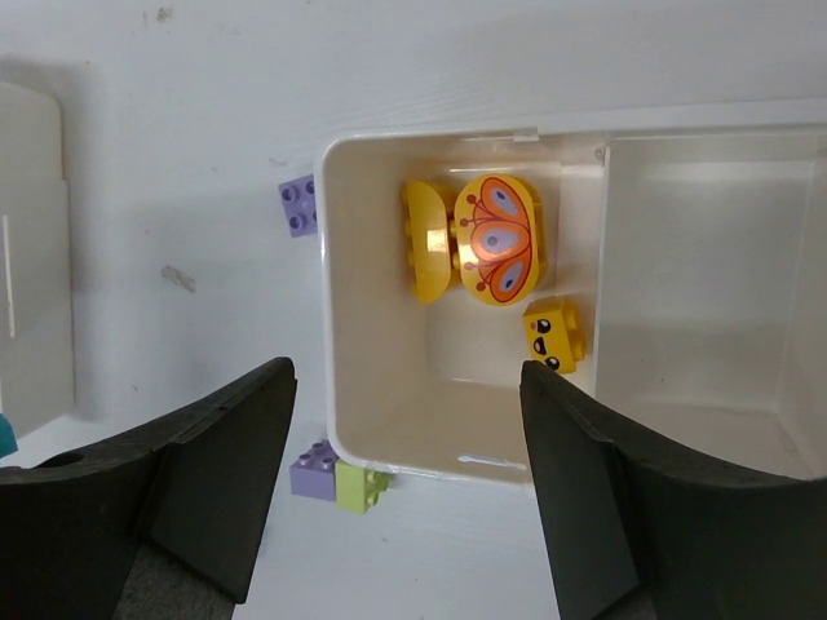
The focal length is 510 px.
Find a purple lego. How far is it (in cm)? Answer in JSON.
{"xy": [297, 193], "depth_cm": 28.7}
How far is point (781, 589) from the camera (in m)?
0.045
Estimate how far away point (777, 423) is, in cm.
24.2
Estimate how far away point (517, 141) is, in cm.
19.1
